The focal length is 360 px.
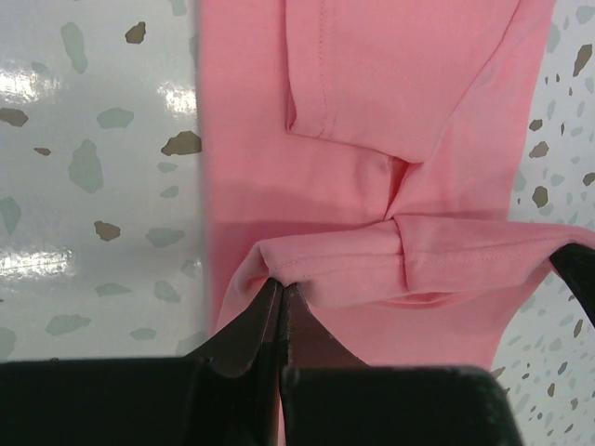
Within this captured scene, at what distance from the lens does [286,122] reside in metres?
0.177

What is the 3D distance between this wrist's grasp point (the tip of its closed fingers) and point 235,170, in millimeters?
63

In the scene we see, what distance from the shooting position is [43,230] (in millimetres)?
152

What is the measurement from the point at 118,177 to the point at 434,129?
165 mm

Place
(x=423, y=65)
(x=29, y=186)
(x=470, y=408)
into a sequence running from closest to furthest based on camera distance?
1. (x=470, y=408)
2. (x=29, y=186)
3. (x=423, y=65)

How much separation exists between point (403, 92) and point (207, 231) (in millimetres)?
124

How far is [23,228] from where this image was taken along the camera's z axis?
0.488 ft

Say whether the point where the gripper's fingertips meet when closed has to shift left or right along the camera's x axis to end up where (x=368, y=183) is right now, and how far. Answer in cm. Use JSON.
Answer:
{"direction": "right", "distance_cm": 4.4}

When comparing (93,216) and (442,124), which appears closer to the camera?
(93,216)

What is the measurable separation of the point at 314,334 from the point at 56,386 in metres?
0.062

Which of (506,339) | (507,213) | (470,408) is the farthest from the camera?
(506,339)

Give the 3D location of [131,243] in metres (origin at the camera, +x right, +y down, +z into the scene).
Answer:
(-0.080, 0.008, 0.168)

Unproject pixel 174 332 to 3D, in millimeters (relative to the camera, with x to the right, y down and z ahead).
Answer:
(-67, 55, 188)

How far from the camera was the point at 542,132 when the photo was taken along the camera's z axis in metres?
0.263

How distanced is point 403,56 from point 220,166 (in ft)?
0.360

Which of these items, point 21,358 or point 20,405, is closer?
point 20,405

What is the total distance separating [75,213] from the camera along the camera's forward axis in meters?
0.155

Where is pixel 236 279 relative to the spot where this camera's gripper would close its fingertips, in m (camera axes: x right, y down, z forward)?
(-0.023, 0.000, 0.020)

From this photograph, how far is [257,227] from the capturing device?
0.186 m

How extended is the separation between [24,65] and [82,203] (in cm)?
5.5

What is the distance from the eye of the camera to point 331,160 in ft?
0.629

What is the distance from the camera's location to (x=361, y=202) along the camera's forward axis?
0.204 m

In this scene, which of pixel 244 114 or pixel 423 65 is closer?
pixel 244 114

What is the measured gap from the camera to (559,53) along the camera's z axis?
249 millimetres

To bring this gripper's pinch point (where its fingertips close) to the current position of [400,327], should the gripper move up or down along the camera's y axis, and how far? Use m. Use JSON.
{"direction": "down", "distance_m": 0.042}

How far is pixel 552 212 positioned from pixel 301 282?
0.835 feet

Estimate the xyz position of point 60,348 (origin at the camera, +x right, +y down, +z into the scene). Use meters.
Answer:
(-0.113, 0.057, 0.167)
